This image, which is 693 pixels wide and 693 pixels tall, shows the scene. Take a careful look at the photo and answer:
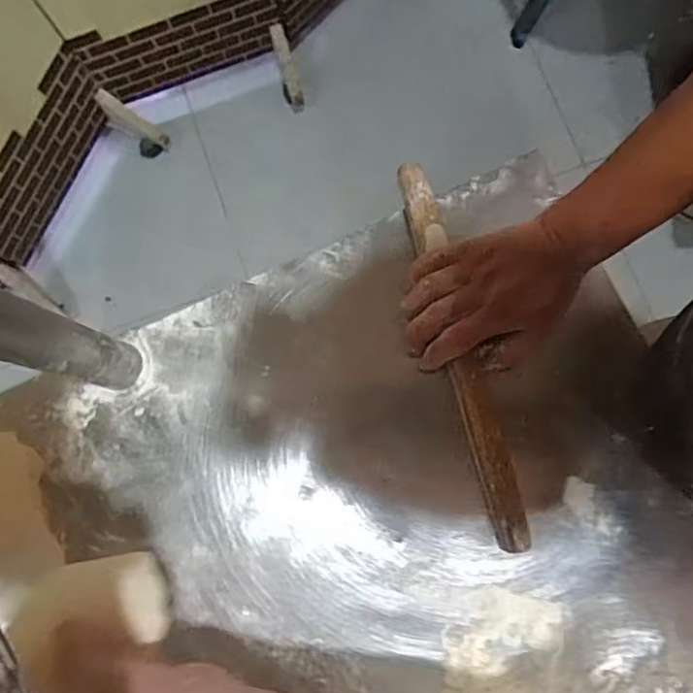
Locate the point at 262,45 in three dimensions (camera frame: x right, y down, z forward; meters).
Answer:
(-0.168, -0.602, 1.189)

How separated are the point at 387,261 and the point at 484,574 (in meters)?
0.258

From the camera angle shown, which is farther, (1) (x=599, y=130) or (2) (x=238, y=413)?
(1) (x=599, y=130)

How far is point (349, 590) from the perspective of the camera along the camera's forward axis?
45.7 cm

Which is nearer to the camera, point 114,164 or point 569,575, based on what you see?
point 569,575

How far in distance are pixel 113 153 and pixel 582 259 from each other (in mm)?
1063

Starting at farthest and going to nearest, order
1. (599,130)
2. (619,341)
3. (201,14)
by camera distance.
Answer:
(599,130), (201,14), (619,341)

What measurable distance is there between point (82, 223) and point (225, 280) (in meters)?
0.316

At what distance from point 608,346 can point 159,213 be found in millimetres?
1042

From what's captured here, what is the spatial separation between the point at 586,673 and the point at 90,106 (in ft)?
3.877

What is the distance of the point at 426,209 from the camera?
0.476 metres

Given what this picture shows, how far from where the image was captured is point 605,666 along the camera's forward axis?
437 mm

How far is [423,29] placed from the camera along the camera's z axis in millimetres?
1377

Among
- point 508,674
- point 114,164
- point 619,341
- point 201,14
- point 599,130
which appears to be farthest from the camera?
point 599,130

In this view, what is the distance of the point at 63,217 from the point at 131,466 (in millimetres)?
903

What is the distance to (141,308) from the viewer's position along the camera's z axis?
1296 mm

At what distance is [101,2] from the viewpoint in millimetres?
936

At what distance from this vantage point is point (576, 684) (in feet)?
1.427

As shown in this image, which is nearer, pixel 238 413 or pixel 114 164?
pixel 238 413

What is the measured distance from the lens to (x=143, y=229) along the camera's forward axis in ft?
4.185

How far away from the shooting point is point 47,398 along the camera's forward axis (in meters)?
0.480

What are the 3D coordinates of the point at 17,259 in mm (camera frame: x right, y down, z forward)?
(-631, -167, 1144)

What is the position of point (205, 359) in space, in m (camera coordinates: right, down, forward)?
(-0.114, 0.011, 0.481)
